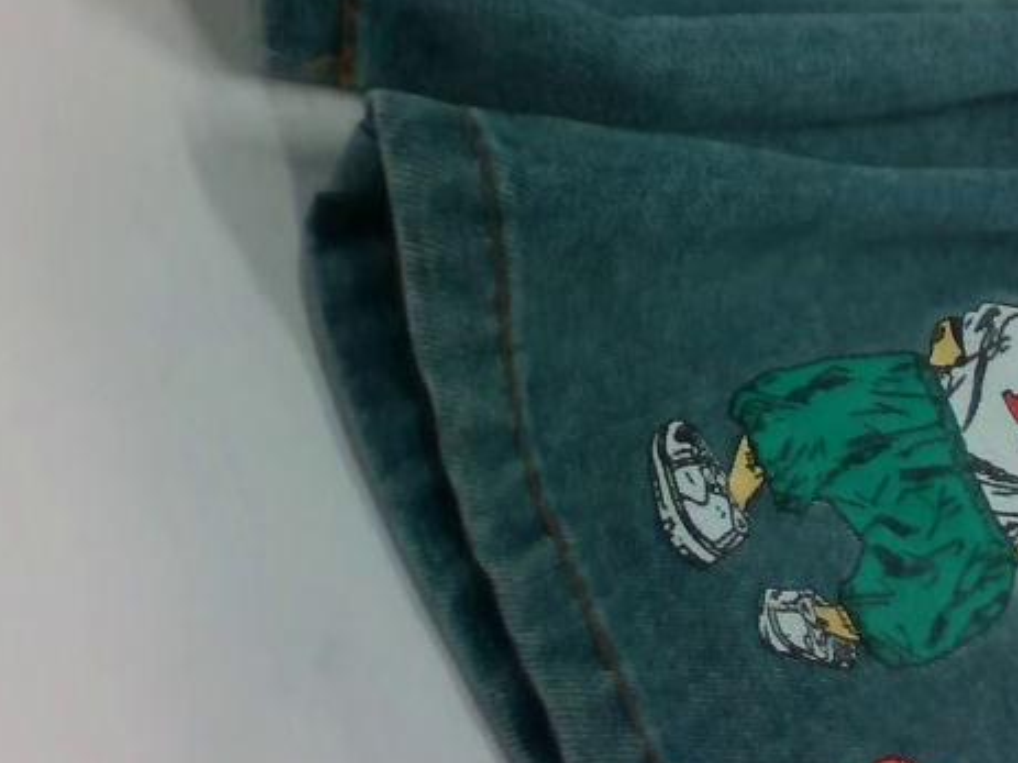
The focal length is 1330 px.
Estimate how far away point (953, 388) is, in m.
0.272
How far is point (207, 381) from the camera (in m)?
0.185
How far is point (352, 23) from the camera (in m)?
0.209
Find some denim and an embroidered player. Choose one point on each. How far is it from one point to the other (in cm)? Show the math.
Denim: at (702, 135), depth ~ 24.7 cm
Embroidered player: at (975, 460), depth ~ 26.7 cm
Offset in the image plane ~ 8.3 cm
Depth offset = 26.7 - 24.7 = 2.0 cm
Straight-line distance = sqrt(offset in the image plane**2 + depth offset**2) = sqrt(8.3**2 + 2.0**2) = 8.5 cm
